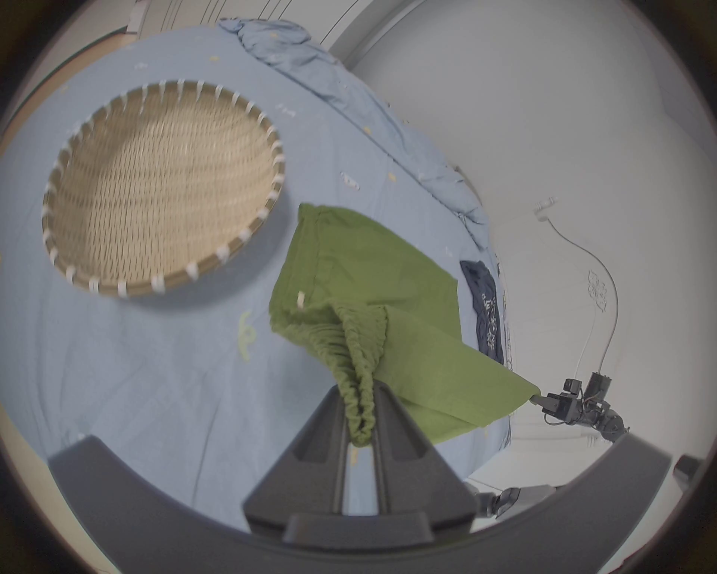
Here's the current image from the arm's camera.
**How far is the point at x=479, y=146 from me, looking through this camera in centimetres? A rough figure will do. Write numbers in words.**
One hundred twenty-one centimetres

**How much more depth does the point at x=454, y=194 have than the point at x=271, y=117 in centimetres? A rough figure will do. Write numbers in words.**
Fifty-one centimetres

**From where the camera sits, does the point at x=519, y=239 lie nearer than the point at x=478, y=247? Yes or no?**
No

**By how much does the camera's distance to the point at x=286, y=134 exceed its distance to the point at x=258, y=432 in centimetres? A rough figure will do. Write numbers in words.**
Seven centimetres

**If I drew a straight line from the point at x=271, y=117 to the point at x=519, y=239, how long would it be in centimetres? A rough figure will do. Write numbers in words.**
One hundred fifty centimetres

